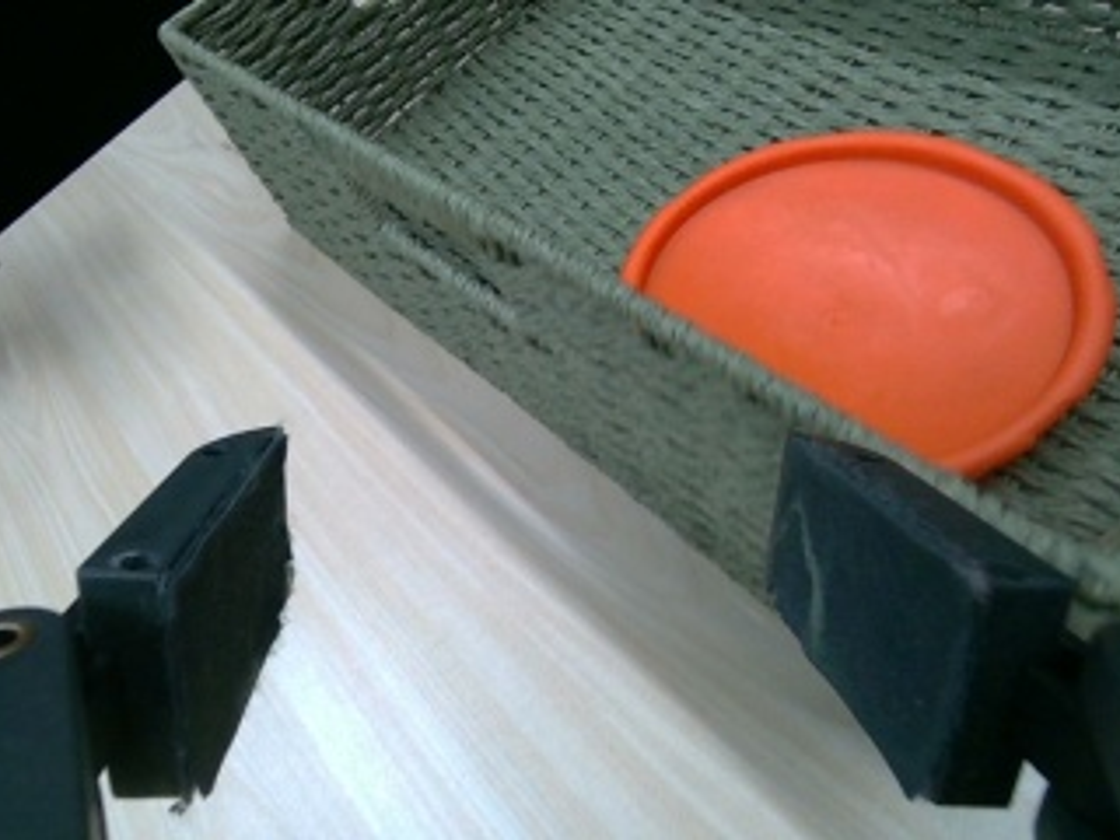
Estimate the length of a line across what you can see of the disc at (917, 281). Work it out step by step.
Real span ≈ 14.2 cm
Endpoints: (722, 168), (1095, 384)
Span in pixels = sqrt((1095 - 722)^2 + (384 - 168)^2) = 431 px
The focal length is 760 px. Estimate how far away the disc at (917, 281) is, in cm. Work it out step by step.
Depth = focal length * real span / span in pixels = 760 * 14.2 / 431 = 25.0 cm
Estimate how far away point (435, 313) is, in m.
0.307
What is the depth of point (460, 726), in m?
0.254
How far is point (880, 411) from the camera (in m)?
0.237
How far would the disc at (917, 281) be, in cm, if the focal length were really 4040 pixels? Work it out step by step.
Depth = focal length * real span / span in pixels = 4040 * 14.2 / 431 = 133.1 cm
